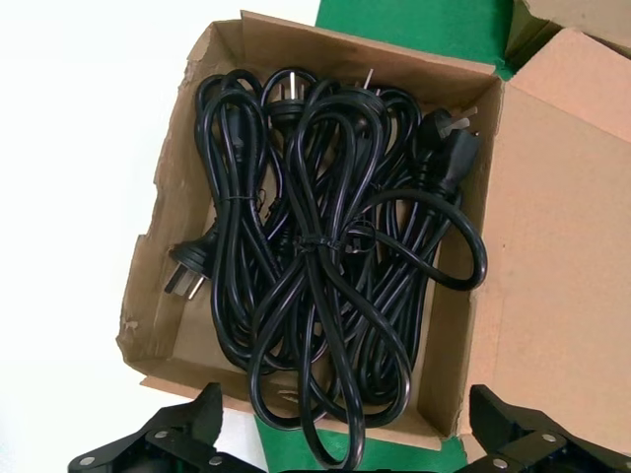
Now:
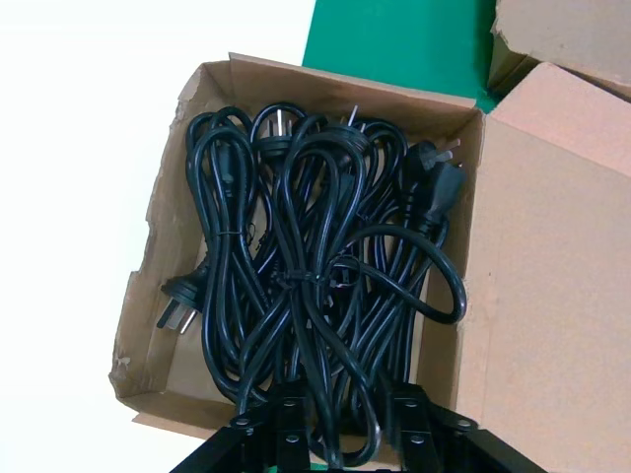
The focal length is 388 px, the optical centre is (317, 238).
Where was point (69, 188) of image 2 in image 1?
[74, 152]
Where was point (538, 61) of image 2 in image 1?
[561, 27]
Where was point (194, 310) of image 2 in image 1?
[203, 276]
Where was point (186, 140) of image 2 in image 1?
[195, 102]
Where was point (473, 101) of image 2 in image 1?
[492, 67]
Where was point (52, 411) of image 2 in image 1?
[59, 376]
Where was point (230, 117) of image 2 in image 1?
[240, 81]
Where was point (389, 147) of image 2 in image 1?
[403, 116]
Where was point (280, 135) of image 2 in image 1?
[293, 98]
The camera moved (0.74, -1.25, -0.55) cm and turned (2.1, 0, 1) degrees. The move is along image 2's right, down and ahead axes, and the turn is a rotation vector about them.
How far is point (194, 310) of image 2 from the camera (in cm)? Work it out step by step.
Match in image 1: (203, 276)
Lens distortion: small
Without the rotation = (203, 276) rotated by (-2.1, 0, -1) degrees = (203, 292)
Disparity in y = 292 − 310 = -18 px
Pixels from centre = 292 − 238 = 54 px
Depth = (focal length × move down − pixels from centre × move ahead) / disparity = (388 × (-1.25) − 54 × (-0.55)) / (-18) = (-485 − (-29.7)) / (-18) = -455.3 / (-18) = 25.3 cm
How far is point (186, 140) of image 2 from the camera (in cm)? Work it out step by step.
Match in image 1: (195, 102)
Lens distortion: small
Without the rotation = (195, 102) rotated by (-2.1, 0, -1) degrees = (194, 120)
Disparity in y = 120 − 140 = -20 px
Pixels from centre = 120 − 238 = -118 px
Depth = (focal length × move down − pixels from centre × move ahead) / disparity = (388 × (-1.25) − (-118) × (-0.55)) / (-20) = (-485 − 64.9) / (-20) = -549.9 / (-20) = 27.5 cm
